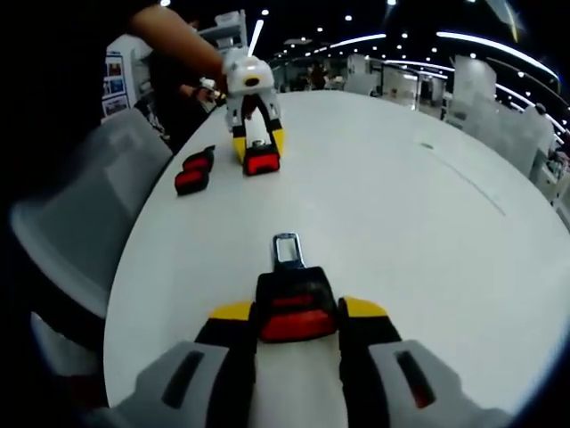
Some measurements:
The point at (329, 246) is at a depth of 16.5 cm.
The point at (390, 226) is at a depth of 17.6 cm.
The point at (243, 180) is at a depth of 26.4 cm.
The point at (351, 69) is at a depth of 442.1 cm.
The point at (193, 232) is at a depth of 19.2 cm.
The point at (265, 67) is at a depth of 21.3 cm.
